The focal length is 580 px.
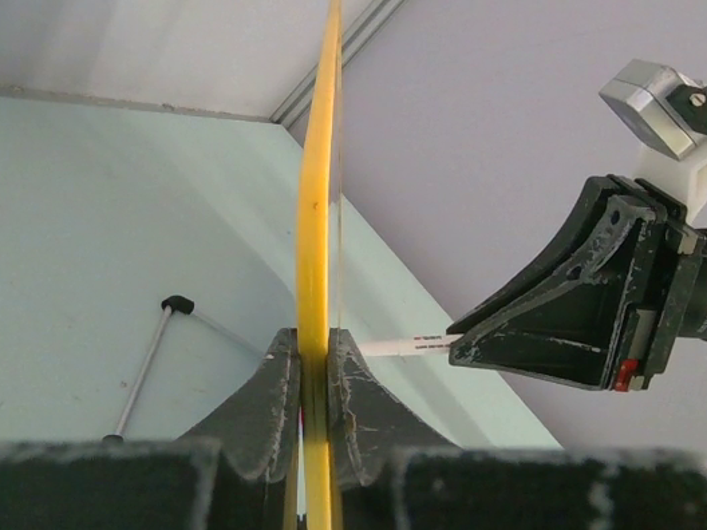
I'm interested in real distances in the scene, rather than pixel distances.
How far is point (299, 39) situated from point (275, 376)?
73.9 centimetres

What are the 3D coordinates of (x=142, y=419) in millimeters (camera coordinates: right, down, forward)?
(-125, 91, 334)

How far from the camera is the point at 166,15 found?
547mm

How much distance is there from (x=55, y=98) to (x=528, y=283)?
44.3 cm

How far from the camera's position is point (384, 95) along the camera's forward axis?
2.888ft

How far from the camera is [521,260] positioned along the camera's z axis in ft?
2.792

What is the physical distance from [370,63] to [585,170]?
0.350 meters

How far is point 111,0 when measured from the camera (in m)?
0.481

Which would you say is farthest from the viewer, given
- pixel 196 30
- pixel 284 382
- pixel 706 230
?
pixel 196 30

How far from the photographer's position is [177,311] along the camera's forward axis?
0.421 metres

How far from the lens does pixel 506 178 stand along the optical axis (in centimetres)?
84.1

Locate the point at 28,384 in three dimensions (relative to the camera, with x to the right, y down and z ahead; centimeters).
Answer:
(-17.2, 6.3, 29.4)

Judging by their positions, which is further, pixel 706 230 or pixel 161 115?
pixel 161 115

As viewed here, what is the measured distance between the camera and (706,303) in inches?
11.55

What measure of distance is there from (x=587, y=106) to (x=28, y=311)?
72.4 cm

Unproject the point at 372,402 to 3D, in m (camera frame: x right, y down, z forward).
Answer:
(0.003, 0.022, 0.094)

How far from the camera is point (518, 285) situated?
0.325 metres

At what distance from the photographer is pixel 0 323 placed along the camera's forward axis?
30.6 cm

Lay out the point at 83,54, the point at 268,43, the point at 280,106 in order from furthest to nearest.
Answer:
the point at 280,106 > the point at 268,43 > the point at 83,54

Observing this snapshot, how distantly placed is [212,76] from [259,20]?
86mm

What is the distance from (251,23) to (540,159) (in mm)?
432

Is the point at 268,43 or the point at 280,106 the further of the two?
the point at 280,106

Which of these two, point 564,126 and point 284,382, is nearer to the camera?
point 284,382
